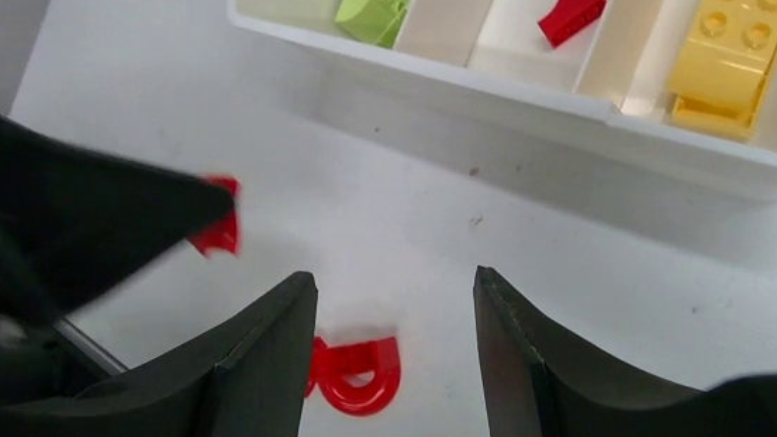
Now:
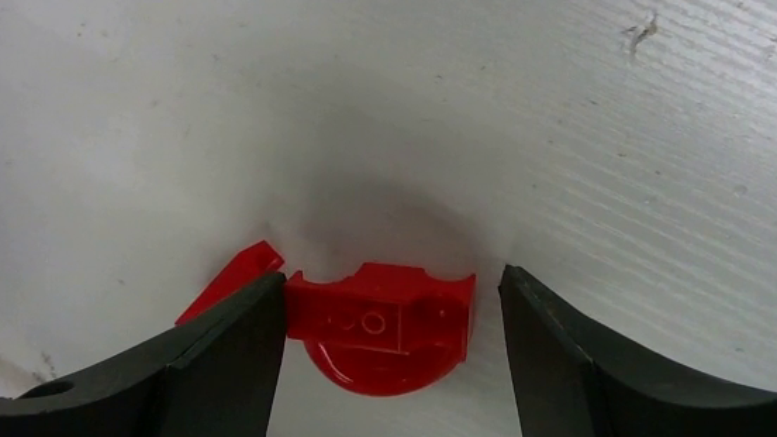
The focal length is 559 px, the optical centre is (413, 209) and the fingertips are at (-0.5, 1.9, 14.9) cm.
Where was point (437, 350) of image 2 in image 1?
[389, 377]
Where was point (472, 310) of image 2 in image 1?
[400, 354]
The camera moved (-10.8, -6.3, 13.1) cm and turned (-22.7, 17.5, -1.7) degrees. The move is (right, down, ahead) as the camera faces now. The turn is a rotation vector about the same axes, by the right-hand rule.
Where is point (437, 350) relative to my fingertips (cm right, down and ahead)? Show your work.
Same point in image 1: (389, 377)
Lens distortion: small
Corrected for the turn = (389, 377) rotated by (22.7, -17.5, 1.7) degrees = (210, 149)
Disparity in x = 210 - 437 = -227 px
Pixels from centre = 210 - 413 = -203 px
Depth = (focal length * move right - pixels from centre * move ahead) / disparity = (559 * (-10.8) - (-203) * 13.1) / (-227) = (-6037.2 - (-2659.3)) / (-227) = -3377.9 / (-227) = 14.9 cm
Right of the camera = (x - centre x) * depth / focal length = (437 - 413) * 14.9 / 559 = 0.6 cm
Down from the camera = (y - centre y) * depth / focal length = (350 - 209) * 14.9 / 559 = 3.8 cm
From the fingertips = (right, down, depth) - fingertips = (0.6, 3.8, 14.9) - (-0.5, 1.9, 14.9) = (1.1, 1.9, 0.0) cm
Would closing now pinch that exact spot? maybe
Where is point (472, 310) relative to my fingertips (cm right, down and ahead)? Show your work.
Same point in image 1: (400, 354)
Lens distortion: small
Corrected for the turn = (400, 354) rotated by (22.7, -17.5, 1.7) degrees = (221, 126)
Disparity in x = 221 - 472 = -251 px
Pixels from centre = 221 - 413 = -192 px
Depth = (focal length * move right - pixels from centre * move ahead) / disparity = (559 * (-10.8) - (-192) * 13.1) / (-251) = (-6037.2 - (-2515.2)) / (-251) = -3522 / (-251) = 14.0 cm
Right of the camera = (x - centre x) * depth / focal length = (472 - 413) * 14.0 / 559 = 1.5 cm
Down from the camera = (y - centre y) * depth / focal length = (310 - 209) * 14.0 / 559 = 2.5 cm
From the fingertips = (right, down, depth) - fingertips = (1.5, 2.5, 14.0) - (-0.5, 1.9, 14.9) = (2.0, 0.6, -0.9) cm
Would closing now pinch that exact spot? yes
